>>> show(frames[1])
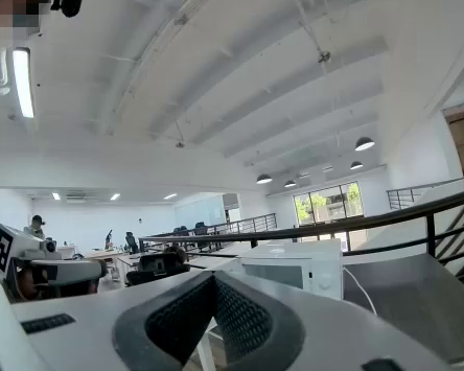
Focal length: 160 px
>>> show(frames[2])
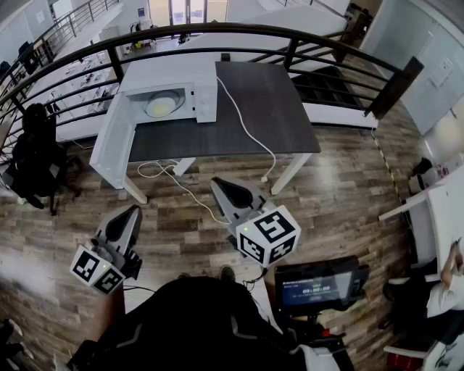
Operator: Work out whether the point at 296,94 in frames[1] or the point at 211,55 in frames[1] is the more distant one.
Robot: The point at 296,94 in frames[1].
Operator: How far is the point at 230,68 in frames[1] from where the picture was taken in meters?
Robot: 2.40 metres.
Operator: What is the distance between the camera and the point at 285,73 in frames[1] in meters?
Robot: 2.94 metres.
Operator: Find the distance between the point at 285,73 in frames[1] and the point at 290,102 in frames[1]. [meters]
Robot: 1.06 metres.
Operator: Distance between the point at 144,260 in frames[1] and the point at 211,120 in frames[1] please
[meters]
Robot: 3.94 metres.
